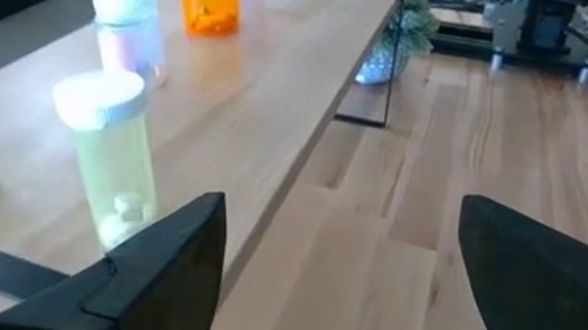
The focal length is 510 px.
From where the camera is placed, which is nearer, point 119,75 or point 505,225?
point 505,225

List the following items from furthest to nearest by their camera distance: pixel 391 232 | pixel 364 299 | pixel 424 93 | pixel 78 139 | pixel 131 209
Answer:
pixel 424 93
pixel 391 232
pixel 364 299
pixel 131 209
pixel 78 139

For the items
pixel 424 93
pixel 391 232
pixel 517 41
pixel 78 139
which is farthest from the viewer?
pixel 517 41

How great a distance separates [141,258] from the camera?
75 mm

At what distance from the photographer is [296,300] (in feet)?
1.164

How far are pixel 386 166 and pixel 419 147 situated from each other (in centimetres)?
4.9

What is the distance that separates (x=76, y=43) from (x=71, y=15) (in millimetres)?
3211

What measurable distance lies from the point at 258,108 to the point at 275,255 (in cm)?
15.0

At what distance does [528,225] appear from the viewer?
0.089 m

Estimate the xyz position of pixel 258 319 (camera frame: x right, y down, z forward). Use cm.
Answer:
(-2.3, 10.0, 34.2)

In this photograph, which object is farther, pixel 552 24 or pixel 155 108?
pixel 552 24

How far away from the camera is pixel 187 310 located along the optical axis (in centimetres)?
8.1

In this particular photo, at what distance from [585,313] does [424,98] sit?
0.538 m

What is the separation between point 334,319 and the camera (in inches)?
13.45

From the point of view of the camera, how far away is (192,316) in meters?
0.084

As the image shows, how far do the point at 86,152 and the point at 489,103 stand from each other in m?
0.507

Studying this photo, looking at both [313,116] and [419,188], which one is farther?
[419,188]

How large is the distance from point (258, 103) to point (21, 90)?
13.2 centimetres

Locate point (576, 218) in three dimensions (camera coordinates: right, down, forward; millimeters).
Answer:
(234, 44, 420)

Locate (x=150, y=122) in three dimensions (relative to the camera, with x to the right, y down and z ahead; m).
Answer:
(-0.072, -0.022, 0.260)

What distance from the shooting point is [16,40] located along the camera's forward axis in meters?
2.837

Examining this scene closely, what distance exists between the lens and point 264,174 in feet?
0.746

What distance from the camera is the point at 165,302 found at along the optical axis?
71mm
